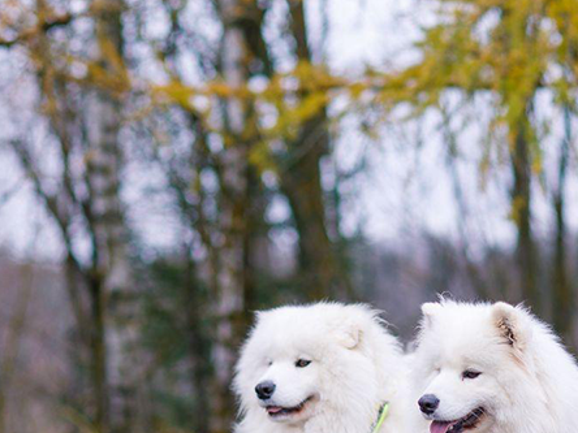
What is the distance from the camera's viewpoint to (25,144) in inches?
716

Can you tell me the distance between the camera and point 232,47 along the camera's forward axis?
11.9m

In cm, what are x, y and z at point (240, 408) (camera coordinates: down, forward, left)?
(86, 488, 22)

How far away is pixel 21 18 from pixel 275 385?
424 centimetres

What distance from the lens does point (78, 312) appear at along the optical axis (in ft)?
60.1

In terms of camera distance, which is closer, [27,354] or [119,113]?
[119,113]

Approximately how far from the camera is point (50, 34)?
9629 mm

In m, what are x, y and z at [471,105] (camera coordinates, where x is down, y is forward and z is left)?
(-0.84, 8.36, -1.39)

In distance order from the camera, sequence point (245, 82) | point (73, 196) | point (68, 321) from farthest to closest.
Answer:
point (68, 321)
point (73, 196)
point (245, 82)

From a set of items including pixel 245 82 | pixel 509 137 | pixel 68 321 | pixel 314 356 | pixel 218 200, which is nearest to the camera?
pixel 314 356

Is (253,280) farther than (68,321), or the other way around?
(68,321)

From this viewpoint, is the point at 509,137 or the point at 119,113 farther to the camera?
the point at 119,113

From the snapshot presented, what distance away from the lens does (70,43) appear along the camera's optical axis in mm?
14380

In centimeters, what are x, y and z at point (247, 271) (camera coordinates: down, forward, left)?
(62, 1242, 46)

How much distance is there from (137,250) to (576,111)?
9.43 meters

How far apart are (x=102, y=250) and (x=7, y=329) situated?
1027 cm

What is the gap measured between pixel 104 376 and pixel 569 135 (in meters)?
6.83

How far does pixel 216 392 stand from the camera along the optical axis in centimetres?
1234

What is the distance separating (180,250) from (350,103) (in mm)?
7548

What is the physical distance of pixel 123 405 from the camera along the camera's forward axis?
13.2 m

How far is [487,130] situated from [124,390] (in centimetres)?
663

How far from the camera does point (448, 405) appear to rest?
11.6ft

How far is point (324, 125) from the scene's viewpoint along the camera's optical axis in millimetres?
9824
